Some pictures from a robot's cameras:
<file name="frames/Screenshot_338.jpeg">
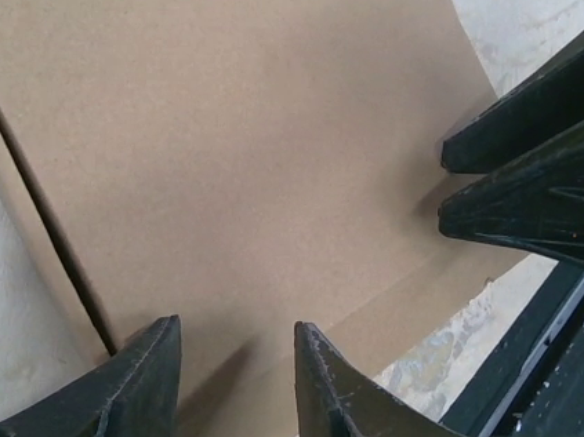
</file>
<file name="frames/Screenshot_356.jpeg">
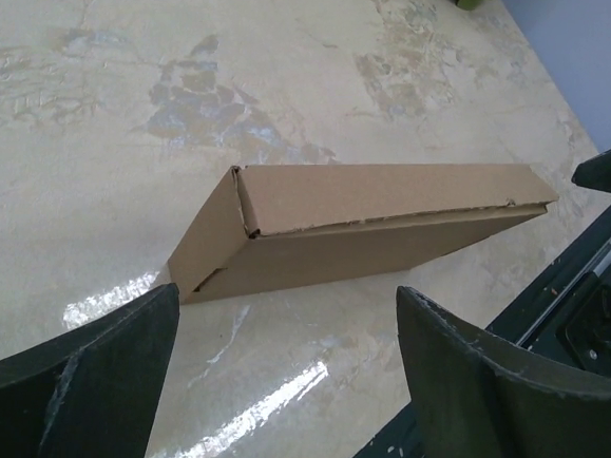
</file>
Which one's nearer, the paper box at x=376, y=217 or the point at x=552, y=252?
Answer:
the paper box at x=376, y=217
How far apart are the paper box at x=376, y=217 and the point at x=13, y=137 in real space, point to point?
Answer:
22.5cm
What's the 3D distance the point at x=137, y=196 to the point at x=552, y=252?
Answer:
44.4cm
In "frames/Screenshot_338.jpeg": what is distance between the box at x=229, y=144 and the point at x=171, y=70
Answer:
2.8cm
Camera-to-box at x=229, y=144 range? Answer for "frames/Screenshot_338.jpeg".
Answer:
17.1cm
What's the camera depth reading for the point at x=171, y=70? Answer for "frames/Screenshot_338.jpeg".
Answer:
16.6cm
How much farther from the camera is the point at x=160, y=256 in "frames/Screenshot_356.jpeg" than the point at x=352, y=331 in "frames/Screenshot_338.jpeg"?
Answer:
8.1cm
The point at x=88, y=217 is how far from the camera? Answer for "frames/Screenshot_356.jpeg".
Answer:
25.2cm
